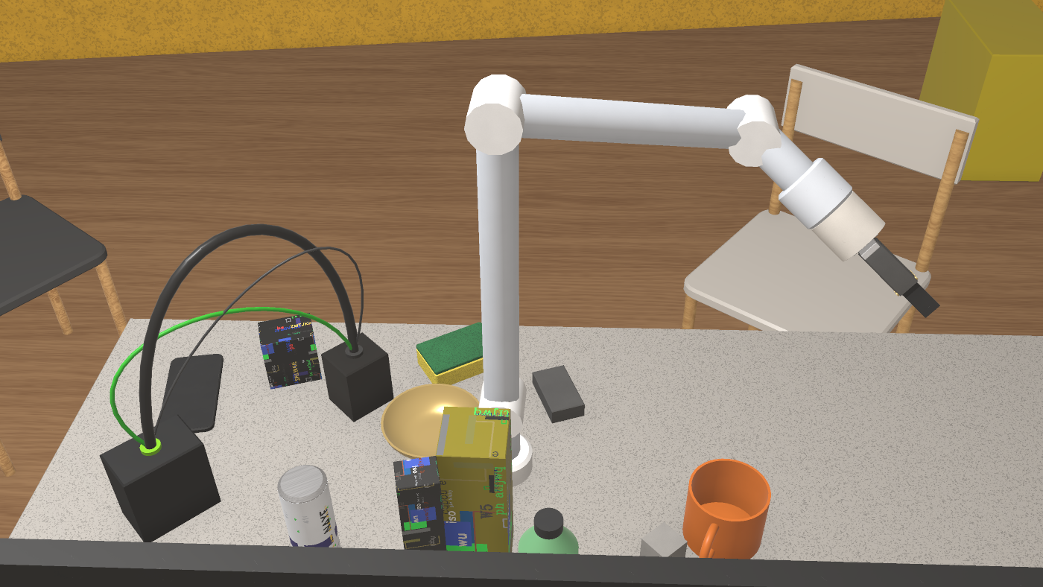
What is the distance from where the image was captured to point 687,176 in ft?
11.42

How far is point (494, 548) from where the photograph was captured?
1075 millimetres

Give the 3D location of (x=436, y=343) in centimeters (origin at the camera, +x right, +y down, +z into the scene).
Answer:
(-12.0, 7.1, 138.1)

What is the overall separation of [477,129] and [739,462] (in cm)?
51.2

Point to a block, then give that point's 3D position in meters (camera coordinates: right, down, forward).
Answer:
(558, 394), at (0.049, 0.135, 1.316)

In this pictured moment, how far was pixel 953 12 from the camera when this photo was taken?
347.1 centimetres

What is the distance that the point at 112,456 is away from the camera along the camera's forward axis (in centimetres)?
112.6

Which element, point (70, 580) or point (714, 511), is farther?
point (714, 511)

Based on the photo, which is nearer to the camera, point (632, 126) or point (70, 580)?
point (70, 580)

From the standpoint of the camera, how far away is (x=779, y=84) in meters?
4.04

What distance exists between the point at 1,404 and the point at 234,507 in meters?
1.75

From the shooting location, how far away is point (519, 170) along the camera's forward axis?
3524 millimetres

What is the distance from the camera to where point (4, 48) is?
424.3cm

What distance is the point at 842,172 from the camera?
3.49 m

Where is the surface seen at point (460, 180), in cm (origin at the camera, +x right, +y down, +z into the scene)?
(-21.4, -39.9, 347.6)

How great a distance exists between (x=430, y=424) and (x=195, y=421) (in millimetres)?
312

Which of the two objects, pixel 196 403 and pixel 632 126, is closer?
pixel 632 126

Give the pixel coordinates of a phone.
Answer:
[194, 391]

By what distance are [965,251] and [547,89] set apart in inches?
68.09
